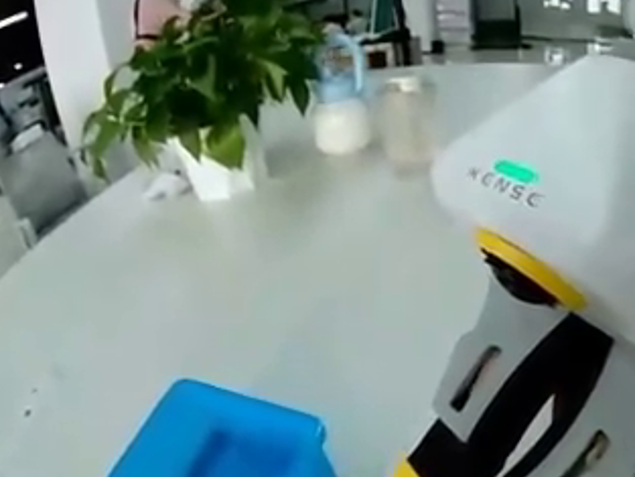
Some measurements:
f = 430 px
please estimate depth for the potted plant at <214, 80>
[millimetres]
I'd estimate 501 millimetres.
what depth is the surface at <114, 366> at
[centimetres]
Depth: 40.6 centimetres.
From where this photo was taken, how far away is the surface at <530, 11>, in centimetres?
454.5 centimetres or so.
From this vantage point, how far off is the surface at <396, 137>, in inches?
22.4 inches from the camera.
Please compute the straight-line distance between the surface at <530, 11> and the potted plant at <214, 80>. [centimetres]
My estimate is 565.4 centimetres.
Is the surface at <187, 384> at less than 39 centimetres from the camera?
yes
